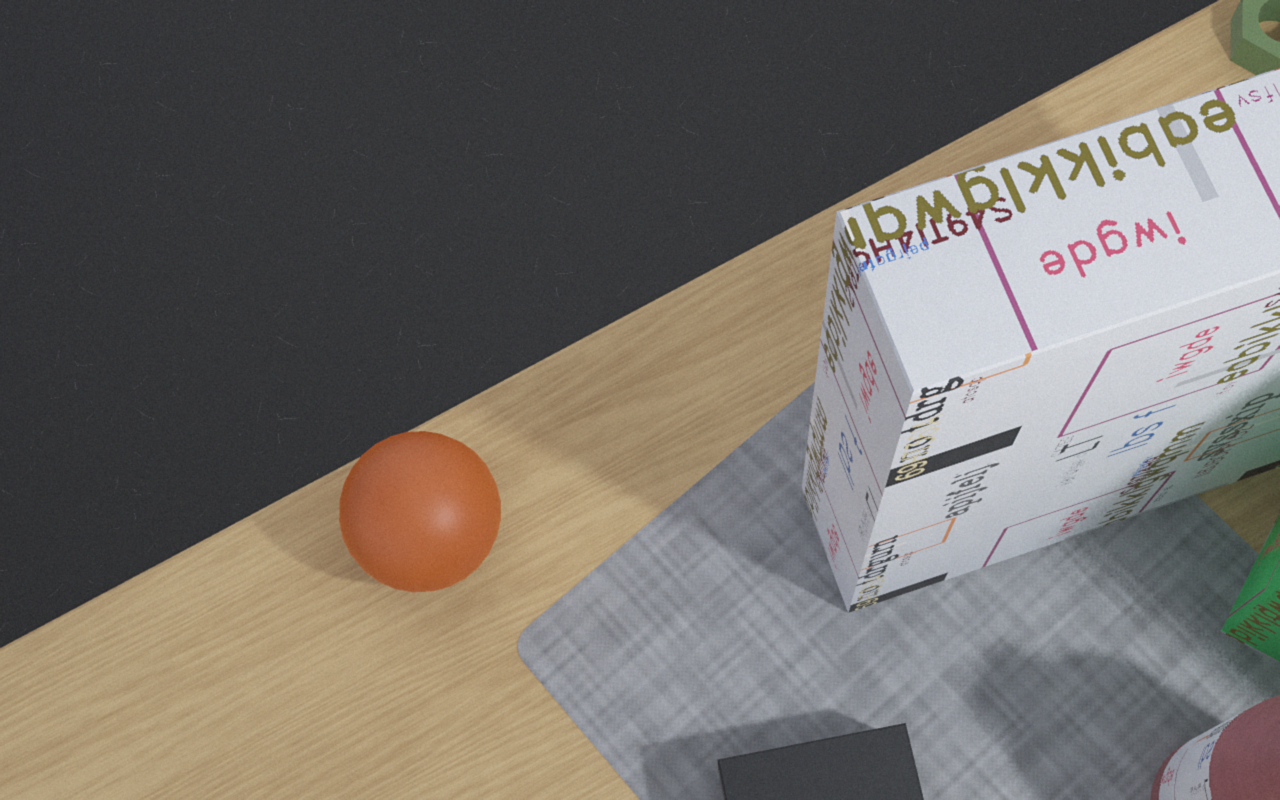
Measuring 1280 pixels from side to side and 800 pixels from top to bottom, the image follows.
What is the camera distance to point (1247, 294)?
0.453 meters

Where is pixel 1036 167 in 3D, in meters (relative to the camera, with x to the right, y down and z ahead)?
(0.110, -0.064, 0.458)

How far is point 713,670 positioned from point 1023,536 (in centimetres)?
13.9

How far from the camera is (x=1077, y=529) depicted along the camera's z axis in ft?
2.258

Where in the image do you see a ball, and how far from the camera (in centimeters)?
(419, 511), 65.4 centimeters

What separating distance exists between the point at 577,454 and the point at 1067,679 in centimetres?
22.7

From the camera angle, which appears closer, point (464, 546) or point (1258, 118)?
point (1258, 118)

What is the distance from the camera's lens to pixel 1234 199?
452 millimetres

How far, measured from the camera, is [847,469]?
0.579 meters

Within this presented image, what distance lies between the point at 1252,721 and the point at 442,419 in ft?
1.170

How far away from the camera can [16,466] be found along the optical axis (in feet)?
5.207

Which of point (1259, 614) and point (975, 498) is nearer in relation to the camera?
point (975, 498)

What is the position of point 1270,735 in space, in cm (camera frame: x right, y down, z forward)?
(21.1, 11.2, 55.4)

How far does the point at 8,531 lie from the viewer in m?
1.566

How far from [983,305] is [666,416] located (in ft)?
0.975

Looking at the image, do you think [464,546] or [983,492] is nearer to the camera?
[983,492]

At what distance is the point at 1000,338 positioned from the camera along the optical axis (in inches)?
17.41

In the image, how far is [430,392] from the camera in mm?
1589
